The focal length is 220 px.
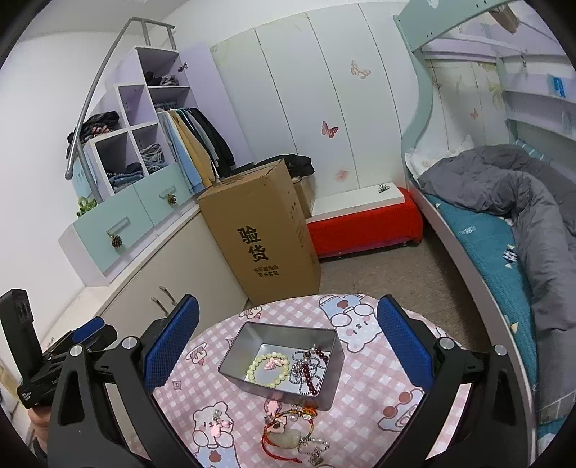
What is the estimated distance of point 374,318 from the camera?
30.7 centimetres

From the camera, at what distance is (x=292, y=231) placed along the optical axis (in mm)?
1095

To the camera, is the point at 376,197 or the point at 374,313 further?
the point at 376,197

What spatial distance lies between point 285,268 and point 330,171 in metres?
0.819

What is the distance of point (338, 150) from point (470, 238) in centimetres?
108.4

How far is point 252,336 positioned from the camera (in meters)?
0.320

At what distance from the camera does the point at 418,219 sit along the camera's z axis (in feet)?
4.157

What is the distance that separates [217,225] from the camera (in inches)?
44.77

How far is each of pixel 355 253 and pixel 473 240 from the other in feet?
3.115

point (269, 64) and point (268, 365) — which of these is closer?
point (268, 365)

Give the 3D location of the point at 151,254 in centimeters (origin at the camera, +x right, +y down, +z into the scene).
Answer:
(-56.3, 8.2, 80.0)

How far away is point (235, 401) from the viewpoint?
257 millimetres

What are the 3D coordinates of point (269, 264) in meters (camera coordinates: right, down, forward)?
(-0.098, 0.164, 1.217)

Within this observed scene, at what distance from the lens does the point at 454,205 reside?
2.978 ft

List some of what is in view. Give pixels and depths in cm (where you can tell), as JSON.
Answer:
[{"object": "pink checked cloth", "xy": [370, 374], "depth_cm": 23.6}, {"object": "grey metal tin", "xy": [234, 354], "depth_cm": 27.8}, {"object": "silver chain", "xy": [312, 365]}, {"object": "small pink earring", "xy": [216, 424]}, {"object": "pale bead bracelet", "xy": [268, 370]}]

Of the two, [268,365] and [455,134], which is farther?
[455,134]

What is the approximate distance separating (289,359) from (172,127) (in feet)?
4.253

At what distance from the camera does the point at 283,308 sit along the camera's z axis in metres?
0.403
